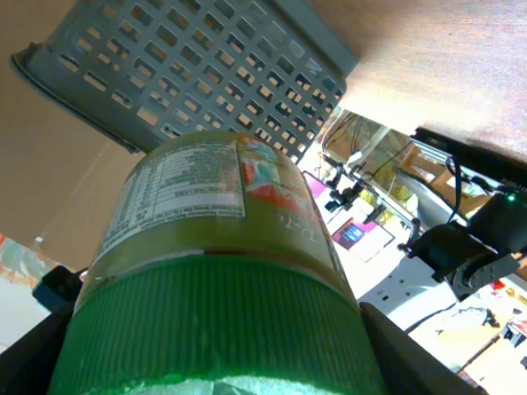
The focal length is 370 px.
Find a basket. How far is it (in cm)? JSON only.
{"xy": [193, 62], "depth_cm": 46.4}
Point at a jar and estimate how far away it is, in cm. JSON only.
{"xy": [217, 200], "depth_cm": 8.5}
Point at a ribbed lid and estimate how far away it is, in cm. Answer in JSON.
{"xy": [217, 325], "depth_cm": 6.0}
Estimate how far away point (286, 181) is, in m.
0.101
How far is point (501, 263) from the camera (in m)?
0.446
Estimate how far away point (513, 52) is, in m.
0.273
